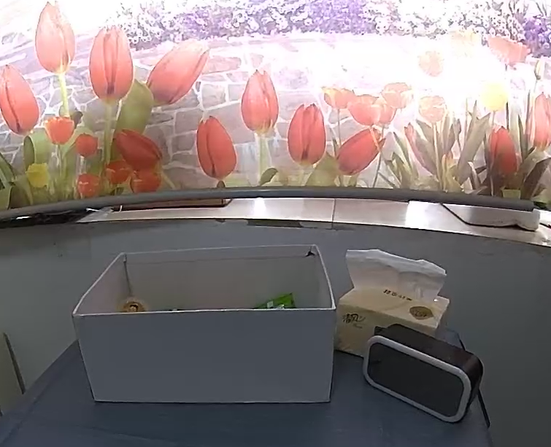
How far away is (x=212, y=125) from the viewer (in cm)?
70.5

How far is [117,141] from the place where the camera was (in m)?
0.72

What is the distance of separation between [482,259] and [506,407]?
1.022ft

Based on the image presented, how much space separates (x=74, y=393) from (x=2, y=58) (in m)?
0.62

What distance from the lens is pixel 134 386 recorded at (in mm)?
471

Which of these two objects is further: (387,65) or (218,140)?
(218,140)

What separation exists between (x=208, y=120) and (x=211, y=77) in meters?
0.07

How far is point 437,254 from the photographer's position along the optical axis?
28.17 inches

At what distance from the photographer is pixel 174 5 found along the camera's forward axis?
2.125 feet

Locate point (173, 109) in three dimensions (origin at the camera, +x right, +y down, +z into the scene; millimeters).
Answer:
(-155, -190, 702)

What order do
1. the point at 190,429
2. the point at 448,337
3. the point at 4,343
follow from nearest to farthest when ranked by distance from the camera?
the point at 190,429, the point at 448,337, the point at 4,343

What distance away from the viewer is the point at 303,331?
1.496 feet

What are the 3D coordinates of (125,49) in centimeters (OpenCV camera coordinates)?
(-22.5, -29.9, 67.5)

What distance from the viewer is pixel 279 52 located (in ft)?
2.17

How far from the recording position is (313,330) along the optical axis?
1.497ft

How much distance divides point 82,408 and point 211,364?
17.0 centimetres

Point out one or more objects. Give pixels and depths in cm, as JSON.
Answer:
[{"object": "yellow tissue box", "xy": [392, 317], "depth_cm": 53.3}]

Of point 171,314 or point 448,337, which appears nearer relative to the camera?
point 171,314
